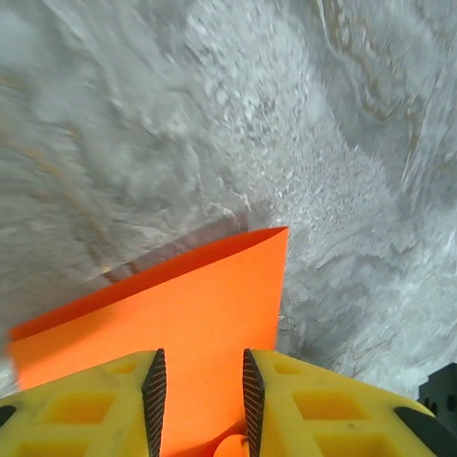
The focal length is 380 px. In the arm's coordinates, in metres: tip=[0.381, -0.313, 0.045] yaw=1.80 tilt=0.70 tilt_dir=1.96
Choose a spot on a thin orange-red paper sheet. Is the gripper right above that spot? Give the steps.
Thin orange-red paper sheet: at (206, 305)
Going straight down, the gripper lands at: (143, 320)
Gap right in the image ~ 0.024 m
Gap up in the image ~ -0.004 m
Image right, in the arm's axes = (cos(yaw), sin(yaw)) = (cos(1.80), sin(1.80)) = (-0.227, 0.974)
Image up, in the arm's axes = (-sin(yaw), cos(yaw)) = (-0.974, -0.227)
Move = gap right * image right + gap up * image up = 0.024 * (-0.227, 0.974) + (-0.004) * (-0.974, -0.227) = (-0.002, 0.024) m
New position = tip + move = (0.381, -0.313) + (-0.002, 0.024) = (0.379, -0.289) m
Length of the move = sqrt((-0.002)**2 + 0.024**2) = 0.024 m
Lined up (within 0.02 m)? 0.024 >= 0.02, so no
